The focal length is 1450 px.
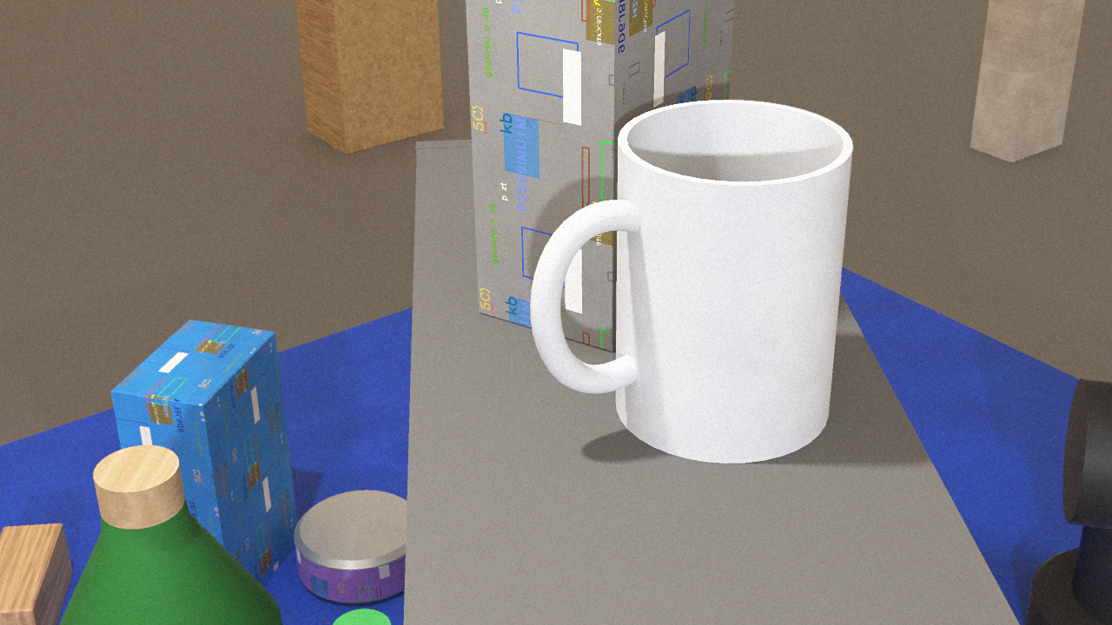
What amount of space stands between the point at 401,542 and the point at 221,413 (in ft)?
0.49

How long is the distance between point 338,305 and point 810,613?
2.48 metres

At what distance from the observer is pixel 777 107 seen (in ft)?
1.66

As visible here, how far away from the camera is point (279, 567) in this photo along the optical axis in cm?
96.9

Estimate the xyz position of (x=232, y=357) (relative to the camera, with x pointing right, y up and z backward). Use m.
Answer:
(-0.198, -0.027, -0.890)

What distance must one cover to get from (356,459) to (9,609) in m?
0.29

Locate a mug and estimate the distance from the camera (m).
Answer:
[714,279], 0.462 m

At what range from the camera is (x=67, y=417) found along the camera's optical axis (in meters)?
2.50

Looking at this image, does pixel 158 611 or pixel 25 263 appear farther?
pixel 25 263

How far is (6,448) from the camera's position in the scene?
43.32 inches

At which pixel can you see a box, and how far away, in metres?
[220, 435], 0.866 metres

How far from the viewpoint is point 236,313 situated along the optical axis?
2827 mm

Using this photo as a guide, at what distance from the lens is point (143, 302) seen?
9.428ft

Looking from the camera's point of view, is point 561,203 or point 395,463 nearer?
point 561,203

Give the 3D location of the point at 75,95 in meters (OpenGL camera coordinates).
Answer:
(-1.311, 0.593, -3.959)

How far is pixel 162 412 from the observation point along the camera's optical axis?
33.58 inches

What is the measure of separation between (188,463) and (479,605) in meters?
0.48

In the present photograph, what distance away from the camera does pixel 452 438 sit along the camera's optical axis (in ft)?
1.67

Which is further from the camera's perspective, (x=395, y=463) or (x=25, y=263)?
(x=25, y=263)
